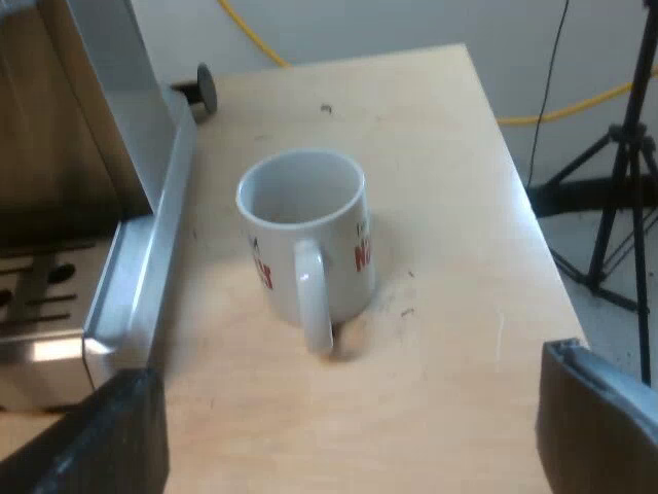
**Question:** Estimate the real-world distance between point (381, 139) and point (609, 406).
**Answer:** 51.3 cm

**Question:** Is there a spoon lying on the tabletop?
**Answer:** No, there is no spoon on the tabletop.

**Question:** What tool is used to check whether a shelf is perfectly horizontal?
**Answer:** A spirit level

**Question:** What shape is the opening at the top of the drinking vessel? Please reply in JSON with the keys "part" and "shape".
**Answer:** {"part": "opening", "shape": "round"}

**Question:** i need the depth for the white mug at (305, 237)
**Answer:** 36.4 cm

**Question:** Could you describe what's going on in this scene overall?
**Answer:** A white mug with red and dark lettering sits on a pale wooden table, with its handle facing the camera. A metal appliance or box with slots and holes stands at the left, and a black tripod is on the right beyond the table. Two dark gripper fingers show at the lower corners, and a yellow cable runs along the background.

**Question:** Now find how far the tripod at (622, 196) is from the white mug at (305, 237).
**Answer:** 101.5 cm

**Question:** How much distance lies between point (162, 58) and point (34, 345), point to point?
**Answer:** 91.3 cm

